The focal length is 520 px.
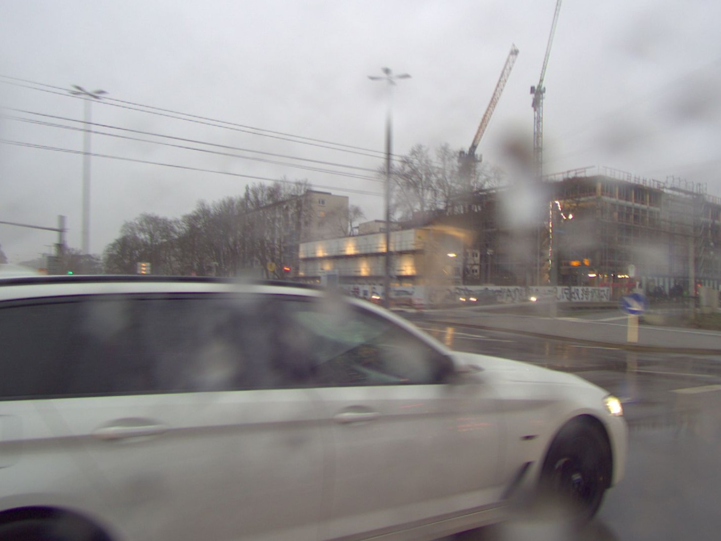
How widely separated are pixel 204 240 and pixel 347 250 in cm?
2550

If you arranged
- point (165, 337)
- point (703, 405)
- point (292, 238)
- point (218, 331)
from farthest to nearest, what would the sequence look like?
point (292, 238) → point (703, 405) → point (165, 337) → point (218, 331)

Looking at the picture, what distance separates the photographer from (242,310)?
7.76 feet

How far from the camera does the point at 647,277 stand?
45.6 feet

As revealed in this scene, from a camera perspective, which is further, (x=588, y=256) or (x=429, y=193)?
(x=429, y=193)

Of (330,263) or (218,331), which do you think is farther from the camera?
(330,263)

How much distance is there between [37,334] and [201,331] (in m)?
0.64

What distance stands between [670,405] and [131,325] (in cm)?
1448

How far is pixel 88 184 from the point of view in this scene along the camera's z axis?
3423cm

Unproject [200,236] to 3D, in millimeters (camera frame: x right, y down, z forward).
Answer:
(-16216, -3281, 52558)

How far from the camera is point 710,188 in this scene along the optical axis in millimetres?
13093

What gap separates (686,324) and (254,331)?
1410 centimetres

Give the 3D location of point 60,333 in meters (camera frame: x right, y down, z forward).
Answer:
(-1.21, 0.25, 2.08)

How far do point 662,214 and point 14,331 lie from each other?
14919mm

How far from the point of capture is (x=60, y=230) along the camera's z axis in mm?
39124

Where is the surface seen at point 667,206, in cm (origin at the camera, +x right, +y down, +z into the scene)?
(781, -157, 1362)

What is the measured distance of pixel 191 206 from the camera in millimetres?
52203

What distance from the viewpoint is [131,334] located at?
2.24 m

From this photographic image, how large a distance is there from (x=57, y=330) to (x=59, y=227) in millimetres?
43062

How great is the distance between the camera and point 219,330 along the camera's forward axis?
7.38 feet

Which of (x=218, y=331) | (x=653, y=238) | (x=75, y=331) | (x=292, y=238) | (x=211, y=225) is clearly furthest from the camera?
(x=211, y=225)

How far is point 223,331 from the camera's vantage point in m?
2.22

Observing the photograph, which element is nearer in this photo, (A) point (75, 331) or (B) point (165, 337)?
(A) point (75, 331)
